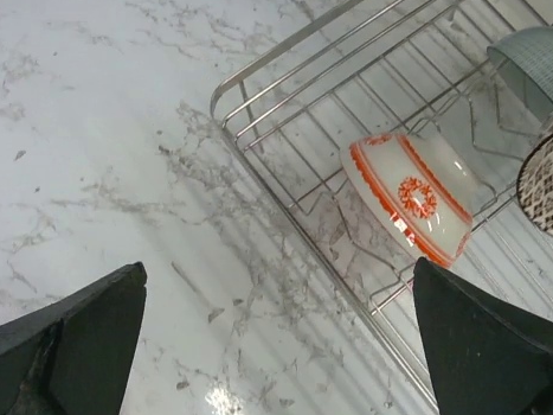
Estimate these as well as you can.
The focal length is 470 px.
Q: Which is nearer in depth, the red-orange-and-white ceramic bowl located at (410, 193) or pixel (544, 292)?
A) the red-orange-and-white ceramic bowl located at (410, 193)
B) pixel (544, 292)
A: A
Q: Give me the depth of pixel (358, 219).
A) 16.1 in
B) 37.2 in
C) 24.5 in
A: A
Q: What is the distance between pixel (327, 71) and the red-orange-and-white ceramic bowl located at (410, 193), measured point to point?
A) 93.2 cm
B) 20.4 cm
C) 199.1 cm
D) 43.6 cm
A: B
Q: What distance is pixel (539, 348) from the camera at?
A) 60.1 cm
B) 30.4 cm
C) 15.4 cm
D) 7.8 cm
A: D
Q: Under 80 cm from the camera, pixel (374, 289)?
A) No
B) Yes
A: B
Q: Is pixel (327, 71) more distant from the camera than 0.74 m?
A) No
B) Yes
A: A
